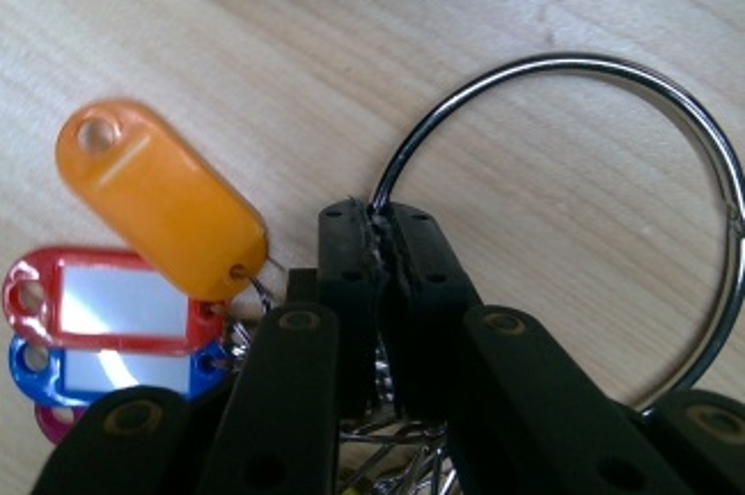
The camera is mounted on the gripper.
**Question:** Along its longest axis, how long is the orange tag near x=134, y=173? Answer in meters. Digits only.
**Answer:** 0.049

**Question:** How wide is the orange tag near x=134, y=173 where the fingers would close on it? Answer in meters. Digits only.
**Answer:** 0.023

**Question:** Could you estimate how far the orange tag near x=134, y=173 is from the camera? Answer in meters. Digits only.
**Answer:** 0.099

